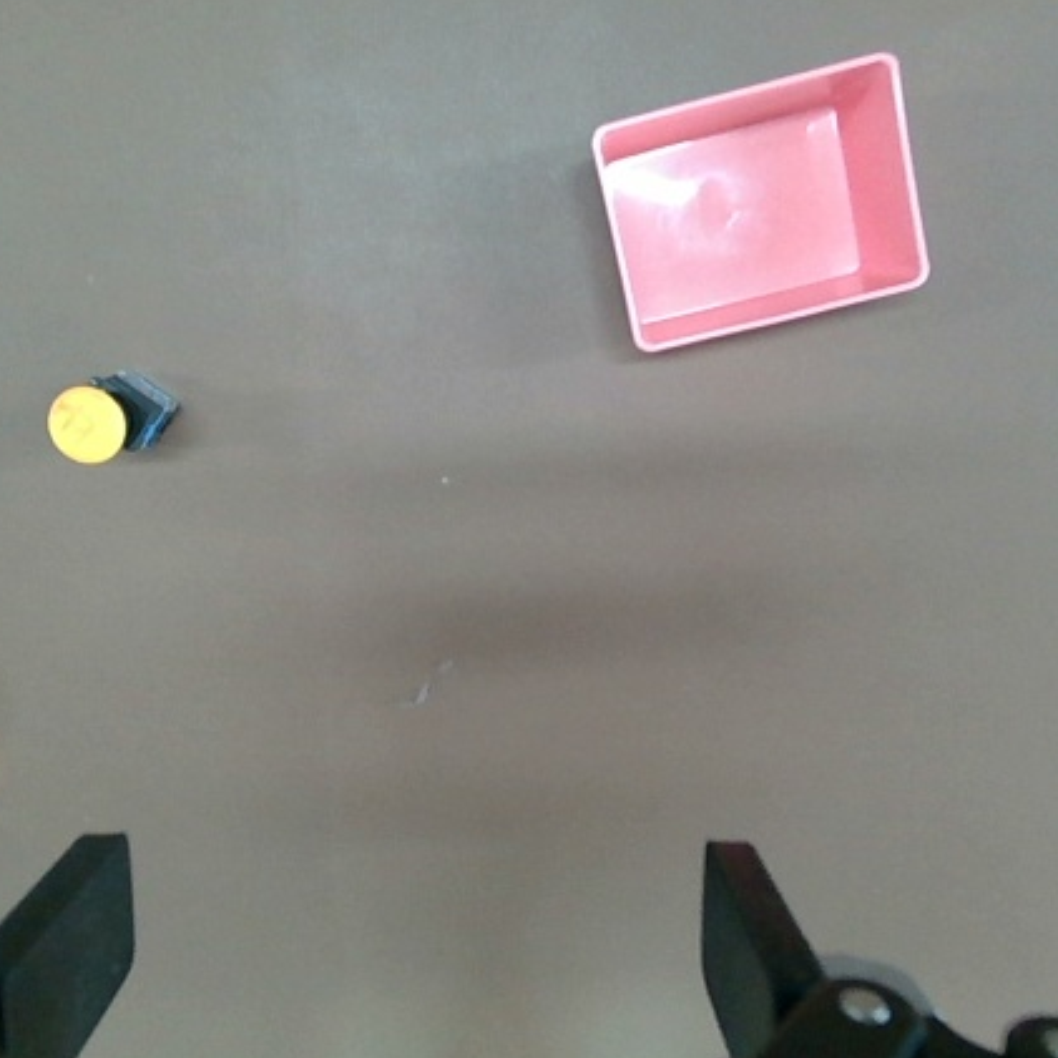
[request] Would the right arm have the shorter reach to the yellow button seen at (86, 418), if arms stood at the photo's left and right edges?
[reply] No.
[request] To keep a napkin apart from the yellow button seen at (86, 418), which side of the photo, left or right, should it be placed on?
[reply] Right.
